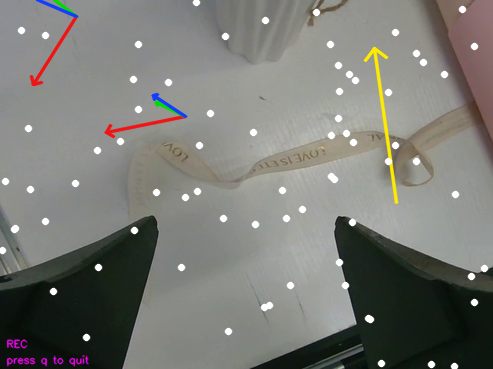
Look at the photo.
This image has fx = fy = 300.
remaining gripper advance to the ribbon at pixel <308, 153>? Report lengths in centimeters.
14.8
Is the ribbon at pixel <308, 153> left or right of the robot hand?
right
